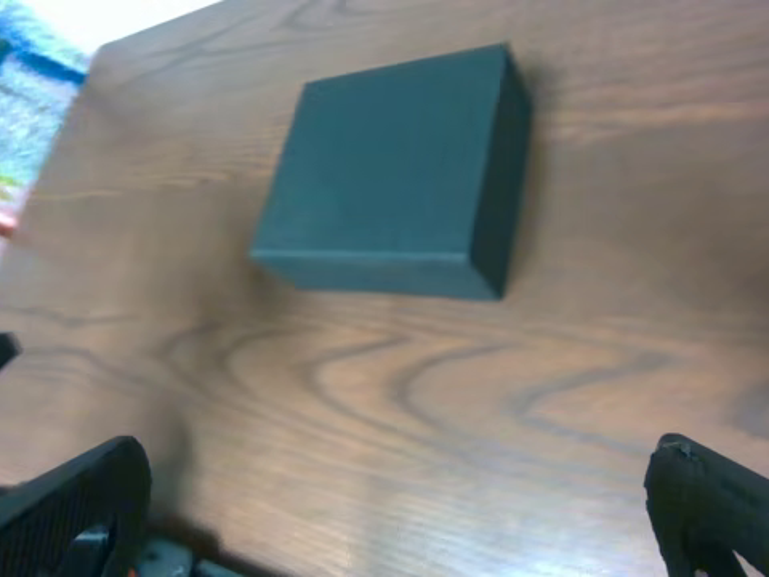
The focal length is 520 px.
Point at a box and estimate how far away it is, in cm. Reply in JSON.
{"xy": [391, 209], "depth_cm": 38.7}
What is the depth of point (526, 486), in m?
0.350
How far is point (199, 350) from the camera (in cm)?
54.8
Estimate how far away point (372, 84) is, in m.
0.447
